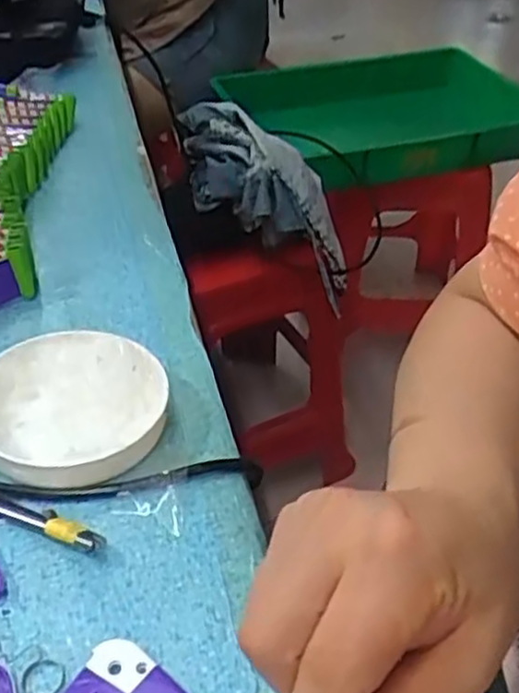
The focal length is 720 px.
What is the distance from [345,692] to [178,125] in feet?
3.12

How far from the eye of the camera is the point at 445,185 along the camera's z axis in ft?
4.33

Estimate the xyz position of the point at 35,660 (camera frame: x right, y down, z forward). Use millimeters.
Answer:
(-98, 136, 309)

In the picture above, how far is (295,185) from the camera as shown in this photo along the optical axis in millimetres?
984

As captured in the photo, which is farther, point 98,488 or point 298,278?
point 298,278

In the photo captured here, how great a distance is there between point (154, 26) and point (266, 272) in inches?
26.30

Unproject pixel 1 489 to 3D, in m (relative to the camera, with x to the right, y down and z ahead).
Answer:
(-0.133, 0.073, 0.367)

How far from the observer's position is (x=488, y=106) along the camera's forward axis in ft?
4.32

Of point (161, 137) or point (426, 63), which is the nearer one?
point (426, 63)

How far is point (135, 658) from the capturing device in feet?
1.01

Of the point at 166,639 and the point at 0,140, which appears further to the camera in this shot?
the point at 0,140

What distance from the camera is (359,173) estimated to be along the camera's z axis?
3.842 ft

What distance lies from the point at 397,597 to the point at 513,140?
4.140 feet

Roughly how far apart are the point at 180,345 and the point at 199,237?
1.649 feet

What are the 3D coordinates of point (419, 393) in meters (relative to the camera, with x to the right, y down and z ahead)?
(0.078, 0.023, 0.351)

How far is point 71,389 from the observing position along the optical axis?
410 mm

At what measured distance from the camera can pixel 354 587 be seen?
0.656 feet

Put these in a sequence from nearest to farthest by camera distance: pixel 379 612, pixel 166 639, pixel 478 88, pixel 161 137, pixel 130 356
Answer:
pixel 379 612 → pixel 166 639 → pixel 130 356 → pixel 478 88 → pixel 161 137

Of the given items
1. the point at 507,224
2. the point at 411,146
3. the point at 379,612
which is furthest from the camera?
the point at 411,146

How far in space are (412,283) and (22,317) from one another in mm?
1374

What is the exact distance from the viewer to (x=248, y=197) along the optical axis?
949mm

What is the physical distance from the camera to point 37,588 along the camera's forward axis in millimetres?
332

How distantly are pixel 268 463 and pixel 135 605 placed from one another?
89.4 centimetres
